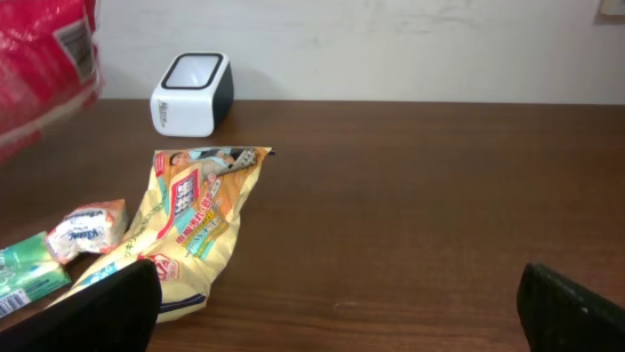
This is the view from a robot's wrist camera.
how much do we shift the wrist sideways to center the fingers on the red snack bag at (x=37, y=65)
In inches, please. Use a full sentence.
The side-to-side move that centers the gripper on the red snack bag at (x=37, y=65) is 6.6 inches to the left.
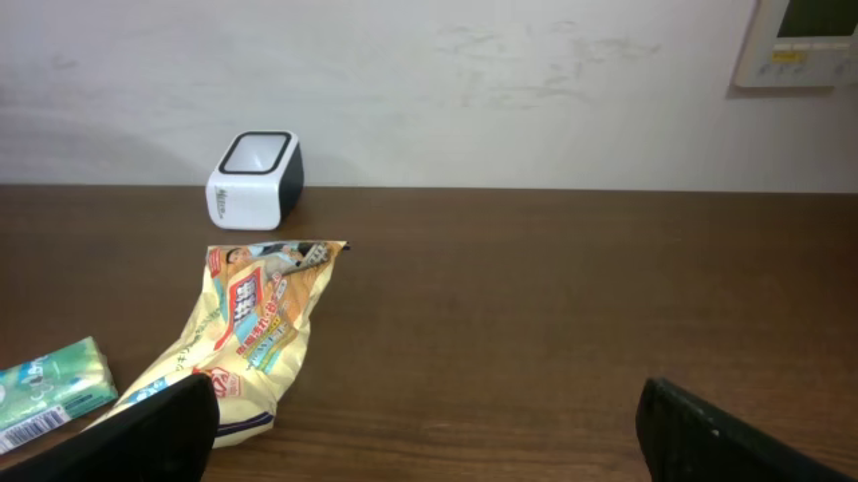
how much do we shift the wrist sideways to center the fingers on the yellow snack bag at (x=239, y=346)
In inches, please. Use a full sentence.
The side-to-side move that centers the gripper on the yellow snack bag at (x=239, y=346) is 5.3 inches to the left.
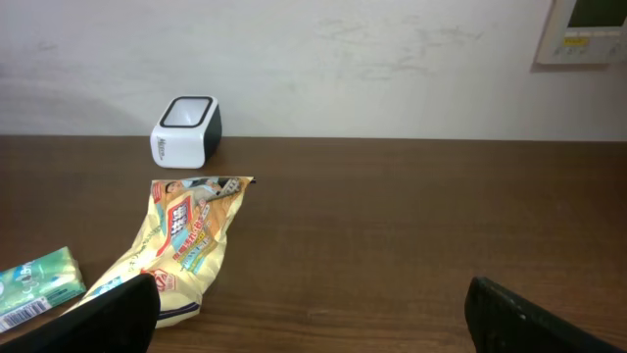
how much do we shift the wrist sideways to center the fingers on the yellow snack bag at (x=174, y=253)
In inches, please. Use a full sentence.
The side-to-side move that centers the gripper on the yellow snack bag at (x=174, y=253) is 5.3 inches to the left.
